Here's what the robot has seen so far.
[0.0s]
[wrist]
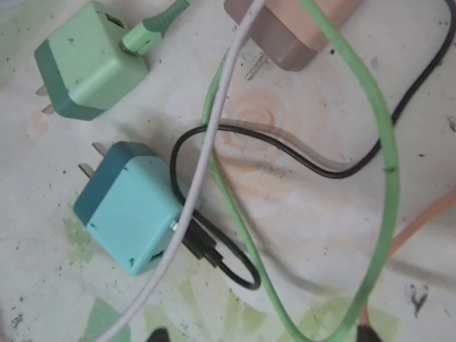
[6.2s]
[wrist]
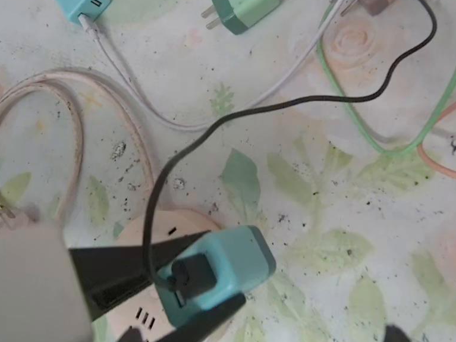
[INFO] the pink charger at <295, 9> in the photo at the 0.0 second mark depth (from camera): 160 millimetres
